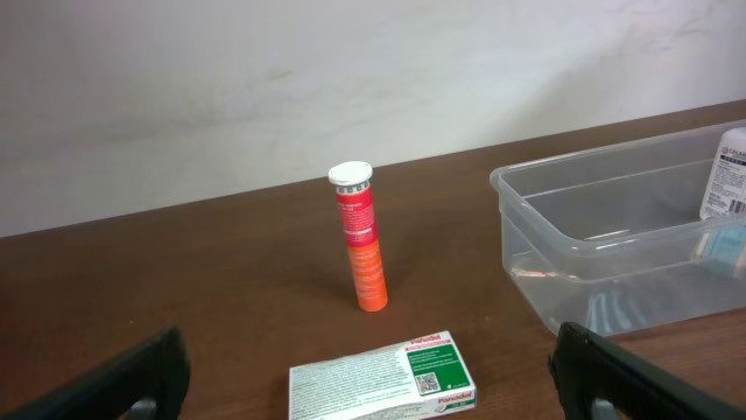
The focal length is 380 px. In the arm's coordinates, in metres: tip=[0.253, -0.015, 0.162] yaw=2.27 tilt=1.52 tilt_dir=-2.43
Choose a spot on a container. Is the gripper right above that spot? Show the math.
Container: pixel (604, 228)
Where the gripper would land: below the image
Error right in the image ≈ 0.218 m
Error up in the image ≈ 0.266 m
Image right, in the arm's axes = (cos(yaw), sin(yaw)) = (cos(2.27), sin(2.27)) = (-0.644, 0.765)
Image up, in the arm's axes = (-sin(yaw), cos(yaw)) = (-0.765, -0.644)
Move = error right × image right + error up × image up = 0.218 × (-0.644, 0.765) + 0.266 × (-0.765, -0.644) = (-0.344, -0.005) m
Target = tip + move = (0.253, -0.015) + (-0.344, -0.005) = (-0.091, -0.020) m
Distance to move = √((-0.344)² + (-0.005)²) = 0.344 m
Lined up (within 0.02 m)? 0.344 ≥ 0.02, so no
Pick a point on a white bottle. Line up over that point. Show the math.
White bottle: pixel (724, 202)
Where the gripper would land: below the image
Error right in the image ≈ 0.317 m
Error up in the image ≈ 0.250 m
Image right, in the arm's axes = (cos(yaw), sin(yaw)) = (cos(2.27), sin(2.27)) = (-0.644, 0.765)
Image up, in the arm's axes = (-sin(yaw), cos(yaw)) = (-0.765, -0.644)
Move = error right × image right + error up × image up = 0.317 × (-0.644, 0.765) + 0.250 × (-0.765, -0.644) = (-0.395, 0.082) m
Target = tip + move = (0.253, -0.015) + (-0.395, 0.082) = (-0.142, 0.067) m
Distance to move = √((-0.395)² + 0.082²) = 0.403 m
Lined up before the move (within 0.02 m)? 0.403 ≥ 0.02, so no
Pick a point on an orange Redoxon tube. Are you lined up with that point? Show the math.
Orange Redoxon tube: pixel (351, 174)
Where the gripper would land: below the image
Error right in the image ≈ -0.022 m
Error up in the image ≈ 0.196 m
Image right, in the arm's axes = (cos(yaw), sin(yaw)) = (cos(2.27), sin(2.27)) = (-0.644, 0.765)
Image up, in the arm's axes = (-sin(yaw), cos(yaw)) = (-0.765, -0.644)
Move = error right × image right + error up × image up = -0.022 × (-0.644, 0.765) + 0.196 × (-0.765, -0.644) = (-0.136, -0.143) m
Target = tip + move = (0.253, -0.015) + (-0.136, -0.143) = (0.117, -0.158) m
Distance to move = √((-0.136)² + (-0.143)²) = 0.197 m
Lined up (within 0.02 m)? 0.197 ≥ 0.02, so no
